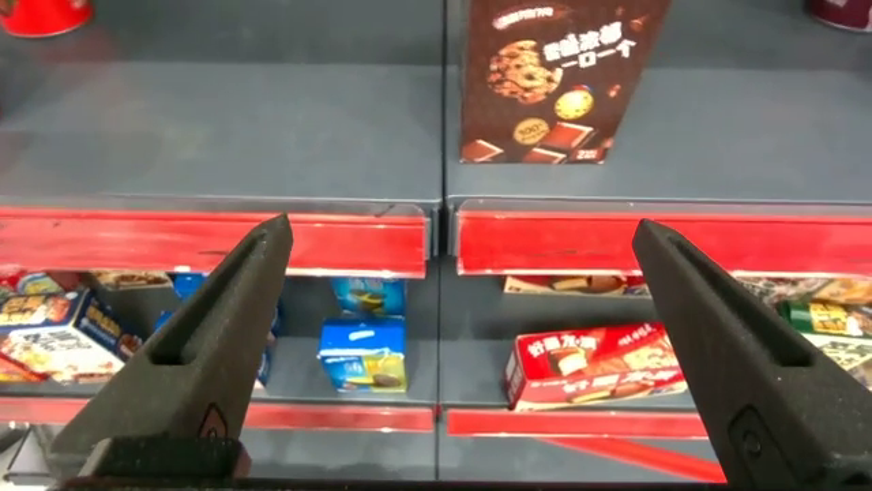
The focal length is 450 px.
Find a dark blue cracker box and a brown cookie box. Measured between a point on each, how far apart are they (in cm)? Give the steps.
Dark blue cracker box: pixel (361, 352), depth ≈ 48.3 cm
Brown cookie box: pixel (555, 53), depth ≈ 20.6 cm
Offset in the image plane ≈ 24.6 cm
Depth offset = 48.3 − 20.6 = 27.7 cm
Distance = √(offset in the image plane² + depth offset²) = √(24.6² + 27.7²) = 37.0 cm
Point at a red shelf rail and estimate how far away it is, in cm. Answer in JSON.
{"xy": [52, 239], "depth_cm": 26.4}
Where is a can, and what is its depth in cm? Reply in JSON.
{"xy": [47, 22], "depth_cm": 35.1}
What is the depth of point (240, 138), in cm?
28.2
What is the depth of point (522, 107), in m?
0.23
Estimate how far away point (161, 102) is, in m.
0.30
